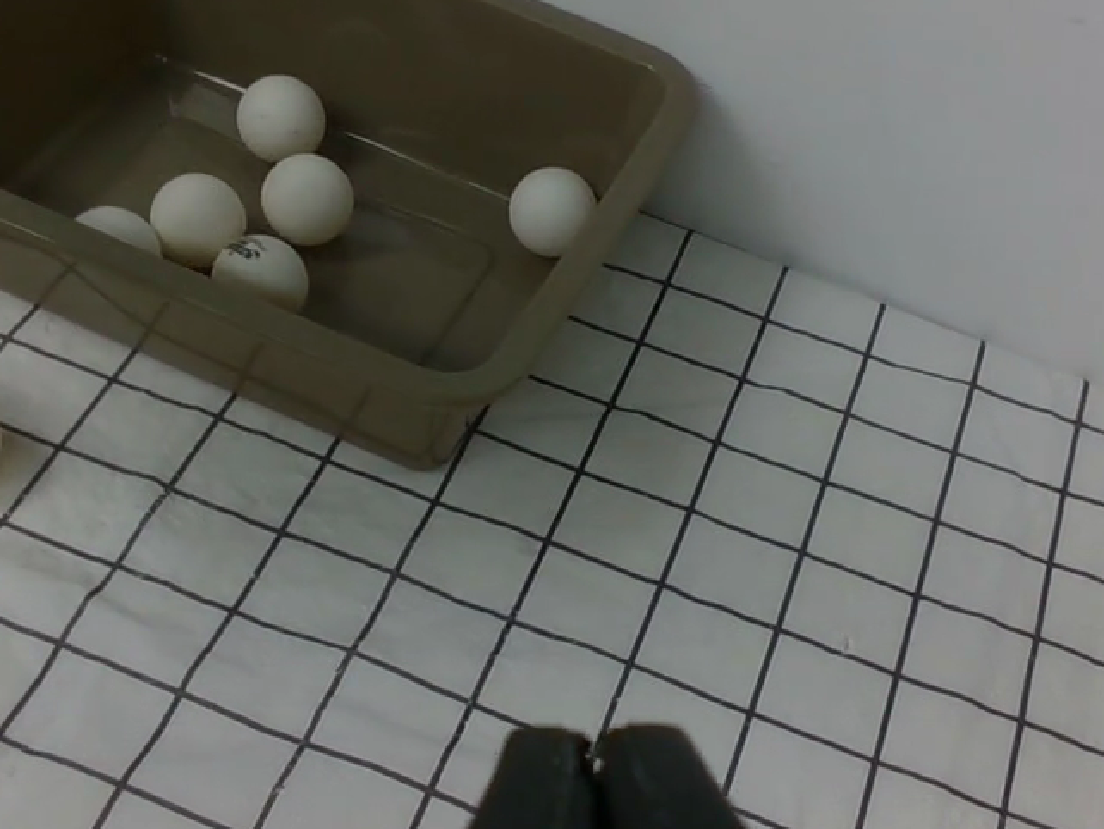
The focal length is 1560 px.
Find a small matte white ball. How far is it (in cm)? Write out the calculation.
Pixel: (308, 198)
Edges: (307, 153), (307, 245)
Size in pixels = 245 − 153 = 92 px
True size ≈ 3.9 cm
Depth = focal length × true size ÷ size in pixels = 1560 × 3.9 ÷ 92 = 66.1 cm
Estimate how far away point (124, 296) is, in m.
0.613
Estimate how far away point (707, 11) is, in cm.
65.3
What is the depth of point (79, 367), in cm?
64.3
